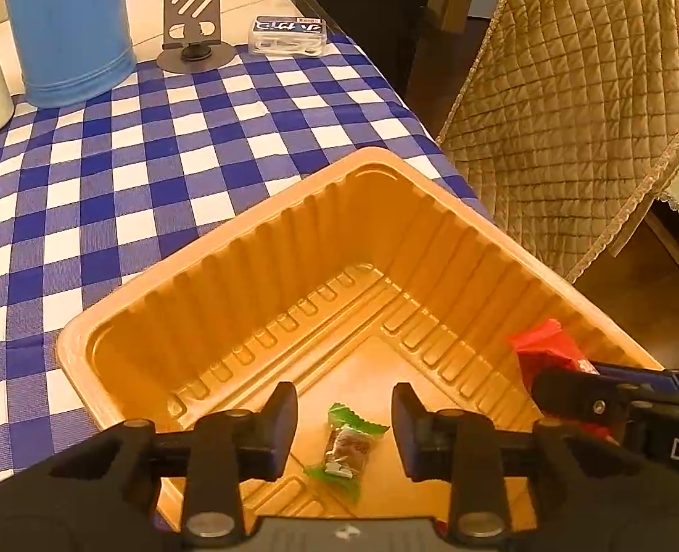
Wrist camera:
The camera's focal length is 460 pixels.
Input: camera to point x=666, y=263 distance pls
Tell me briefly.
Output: Depth: 1.475 m.
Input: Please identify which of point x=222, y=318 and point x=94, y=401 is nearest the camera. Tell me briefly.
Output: Closer: point x=94, y=401
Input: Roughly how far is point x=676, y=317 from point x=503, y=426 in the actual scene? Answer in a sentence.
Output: I'd say 1.541 m.
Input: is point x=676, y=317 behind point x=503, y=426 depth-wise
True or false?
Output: true
